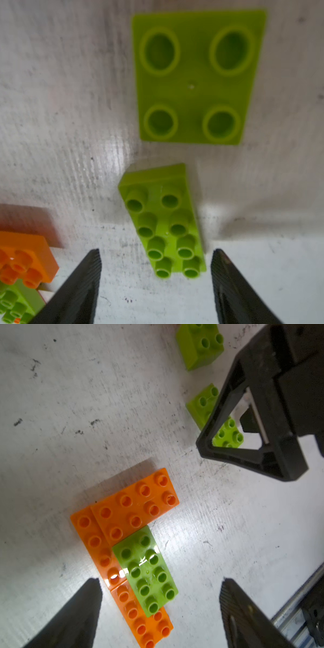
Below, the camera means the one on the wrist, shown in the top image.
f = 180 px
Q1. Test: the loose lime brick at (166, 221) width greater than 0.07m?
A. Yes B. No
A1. B

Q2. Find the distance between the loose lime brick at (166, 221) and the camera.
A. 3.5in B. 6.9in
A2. A

